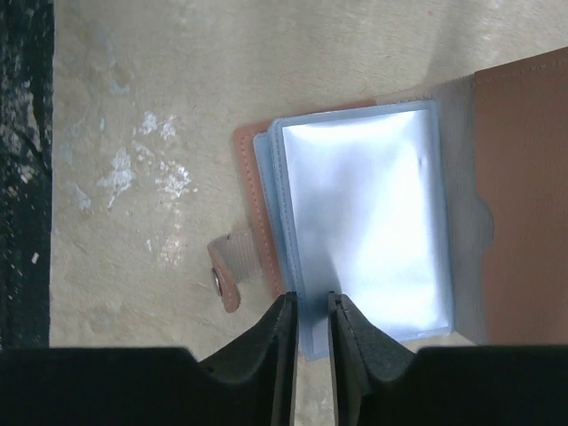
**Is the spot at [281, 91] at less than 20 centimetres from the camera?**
yes

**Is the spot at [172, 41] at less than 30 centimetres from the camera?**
yes

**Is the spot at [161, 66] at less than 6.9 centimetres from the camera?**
no

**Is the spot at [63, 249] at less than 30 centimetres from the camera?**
yes

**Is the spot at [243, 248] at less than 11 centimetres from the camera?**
no

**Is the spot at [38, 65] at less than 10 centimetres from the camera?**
no

